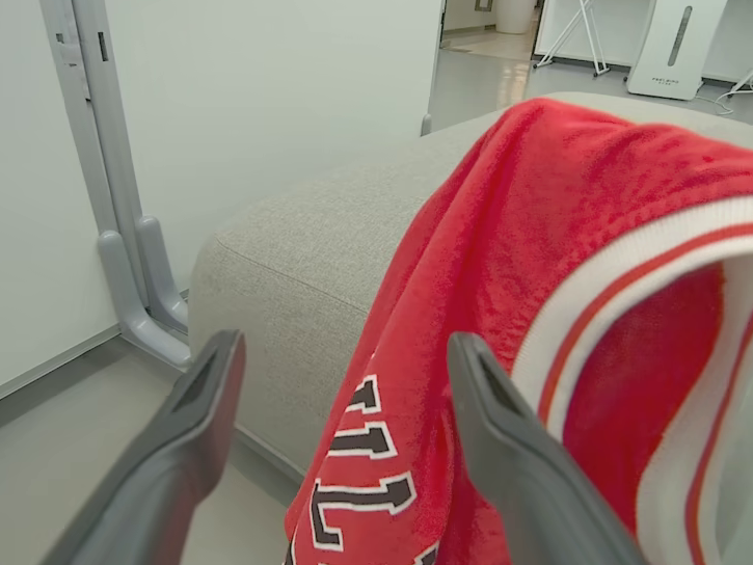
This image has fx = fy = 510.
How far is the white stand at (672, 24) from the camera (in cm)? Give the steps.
Actual size ≈ 35.4 cm
Opposite edges: (649, 18), (712, 36)
Size in the image = √((712 - 649)² + (36 - 18)²) = 66 px
Depth = focal length · actual size / size in the image = 510 · 35.4 / 66 = 273.5 cm
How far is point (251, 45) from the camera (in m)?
0.845
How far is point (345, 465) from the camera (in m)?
0.143
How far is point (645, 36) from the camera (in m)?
2.894
